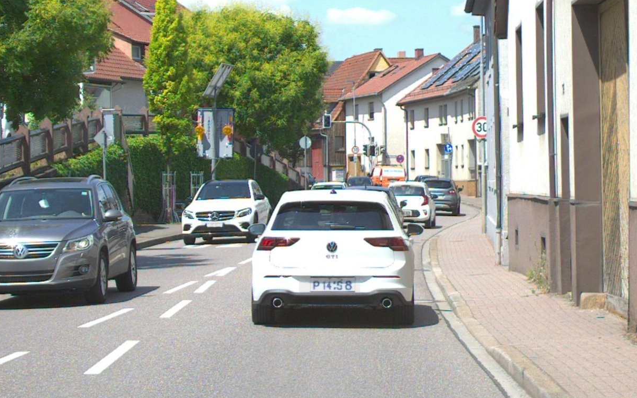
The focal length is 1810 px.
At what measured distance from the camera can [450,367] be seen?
1492 centimetres

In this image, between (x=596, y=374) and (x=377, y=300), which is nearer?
(x=596, y=374)

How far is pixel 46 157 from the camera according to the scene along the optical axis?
39971 mm

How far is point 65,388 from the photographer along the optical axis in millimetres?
13392

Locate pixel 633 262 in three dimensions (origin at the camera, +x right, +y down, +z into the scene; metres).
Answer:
(3.41, 0.68, 19.52)

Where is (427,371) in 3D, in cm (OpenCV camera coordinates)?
(87, 138, 1446)

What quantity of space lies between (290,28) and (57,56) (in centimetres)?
4054

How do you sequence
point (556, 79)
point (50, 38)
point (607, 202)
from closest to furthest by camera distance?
point (607, 202)
point (556, 79)
point (50, 38)

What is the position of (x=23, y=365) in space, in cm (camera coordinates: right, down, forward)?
(-246, 138, 1511)

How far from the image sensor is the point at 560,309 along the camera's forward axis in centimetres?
2045

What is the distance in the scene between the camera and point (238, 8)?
7902cm

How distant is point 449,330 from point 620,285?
254cm

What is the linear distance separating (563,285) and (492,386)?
9.00 metres

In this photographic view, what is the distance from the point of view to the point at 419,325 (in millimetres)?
18692

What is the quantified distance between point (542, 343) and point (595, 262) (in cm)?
387

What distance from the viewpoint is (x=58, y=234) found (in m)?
23.0

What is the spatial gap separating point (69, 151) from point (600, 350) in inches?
1154

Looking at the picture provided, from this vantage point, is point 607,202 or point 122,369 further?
point 607,202

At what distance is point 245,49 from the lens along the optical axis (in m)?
75.5

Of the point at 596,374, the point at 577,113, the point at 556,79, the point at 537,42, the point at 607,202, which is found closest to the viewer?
the point at 596,374

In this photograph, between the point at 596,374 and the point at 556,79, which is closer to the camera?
the point at 596,374

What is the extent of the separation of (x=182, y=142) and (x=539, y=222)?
112ft

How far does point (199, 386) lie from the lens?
529 inches
